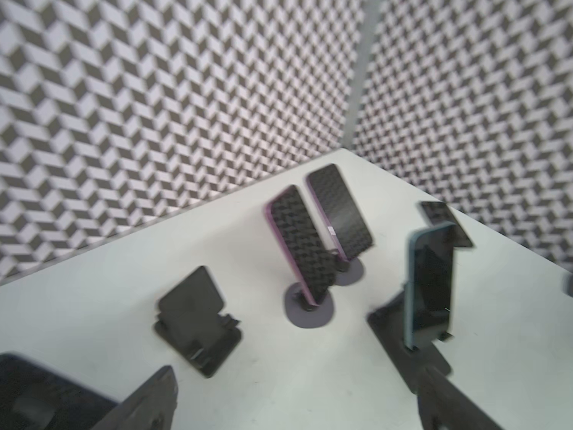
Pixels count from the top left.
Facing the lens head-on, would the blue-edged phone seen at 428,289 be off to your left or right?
Left.
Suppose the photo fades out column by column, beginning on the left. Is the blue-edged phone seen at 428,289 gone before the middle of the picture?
No.
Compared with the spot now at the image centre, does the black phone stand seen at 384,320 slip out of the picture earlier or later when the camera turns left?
Earlier.
